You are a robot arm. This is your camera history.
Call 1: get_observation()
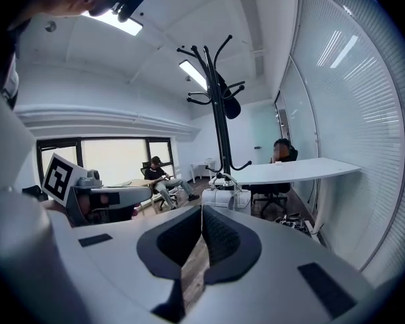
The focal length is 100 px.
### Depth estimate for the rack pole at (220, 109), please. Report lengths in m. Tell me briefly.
0.41 metres.

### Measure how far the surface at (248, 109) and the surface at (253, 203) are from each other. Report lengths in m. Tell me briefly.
Roughly 2.89 metres.

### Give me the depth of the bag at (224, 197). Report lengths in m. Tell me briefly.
0.37 metres from the camera.

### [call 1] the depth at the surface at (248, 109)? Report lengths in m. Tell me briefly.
Close to 2.99 metres.

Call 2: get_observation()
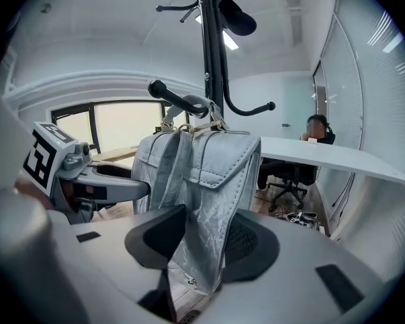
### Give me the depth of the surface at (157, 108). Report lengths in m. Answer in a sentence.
Its depth is about 2.45 metres.

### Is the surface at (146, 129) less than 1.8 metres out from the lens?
no

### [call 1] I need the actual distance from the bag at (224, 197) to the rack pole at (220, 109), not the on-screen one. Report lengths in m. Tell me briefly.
Straight line: 0.37 metres.

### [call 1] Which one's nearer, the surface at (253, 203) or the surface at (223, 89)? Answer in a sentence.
The surface at (223, 89) is nearer.

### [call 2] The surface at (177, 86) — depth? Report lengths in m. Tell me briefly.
Roughly 2.11 metres.

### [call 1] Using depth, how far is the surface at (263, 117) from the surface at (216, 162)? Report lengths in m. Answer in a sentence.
My estimate is 2.24 metres.

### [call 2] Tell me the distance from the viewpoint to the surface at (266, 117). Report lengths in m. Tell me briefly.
Roughly 2.46 metres.

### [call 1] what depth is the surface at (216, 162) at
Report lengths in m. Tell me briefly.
3.70 metres, roughly.

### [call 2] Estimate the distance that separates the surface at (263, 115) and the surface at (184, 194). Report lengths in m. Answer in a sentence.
They're about 3.28 metres apart.

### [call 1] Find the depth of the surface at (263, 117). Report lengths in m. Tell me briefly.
Approximately 2.82 metres.

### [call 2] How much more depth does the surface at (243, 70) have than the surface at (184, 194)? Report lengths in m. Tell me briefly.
Roughly 2.26 metres farther from the camera.

